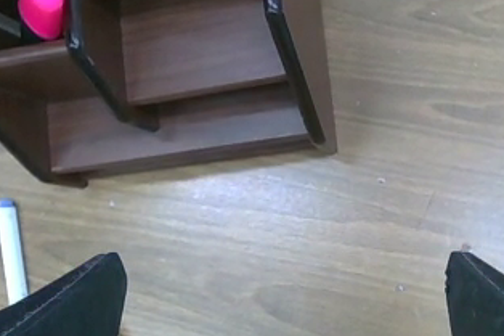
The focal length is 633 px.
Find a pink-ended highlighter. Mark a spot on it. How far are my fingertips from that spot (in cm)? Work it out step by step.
Where the fingertips would meet: at (282, 269), depth ≈ 14.9 cm
Pink-ended highlighter: at (40, 0), depth ≈ 29.4 cm
Forward = object depth − fingertip depth = 29.4 − 14.9 = 14.5 cm
Right of the fingertips ≈ -11.9 cm
Down from the fingertips ≈ -10.6 cm
Distance = √(forward² + right² + down²) = √(14.5² + (-11.9)² + (-10.6)²) = 21.5 cm
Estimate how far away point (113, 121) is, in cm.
39.3
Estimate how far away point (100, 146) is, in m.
0.393
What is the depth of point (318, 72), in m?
0.369
